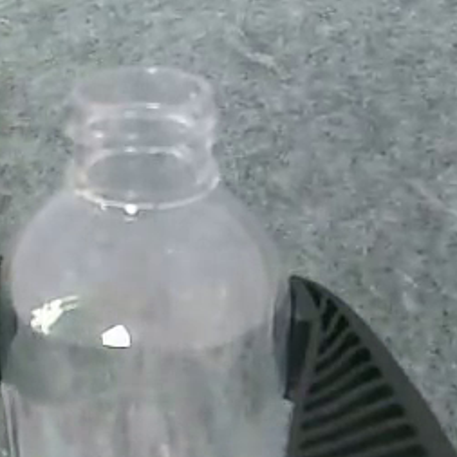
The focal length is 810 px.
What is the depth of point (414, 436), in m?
0.098
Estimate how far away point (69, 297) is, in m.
0.128
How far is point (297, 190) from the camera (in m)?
0.330
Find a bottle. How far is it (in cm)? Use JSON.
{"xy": [143, 282], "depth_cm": 12.8}
